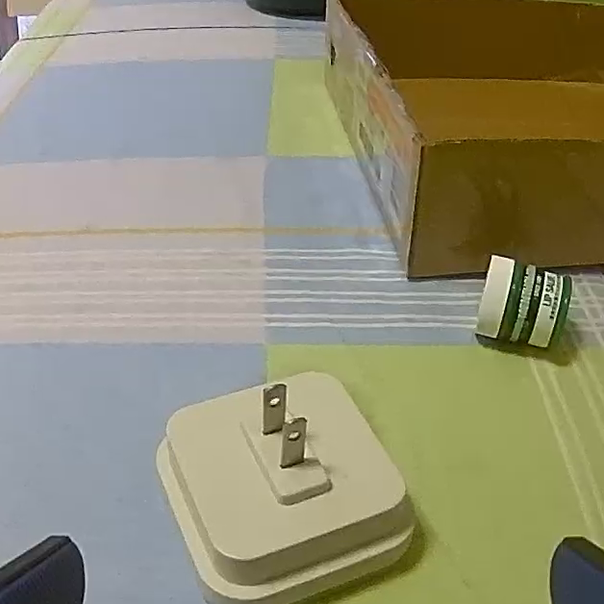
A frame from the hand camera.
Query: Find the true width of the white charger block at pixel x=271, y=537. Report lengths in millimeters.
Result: ~60 mm
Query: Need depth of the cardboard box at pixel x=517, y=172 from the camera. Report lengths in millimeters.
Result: ~263 mm
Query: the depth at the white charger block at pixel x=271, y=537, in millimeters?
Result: ~178 mm
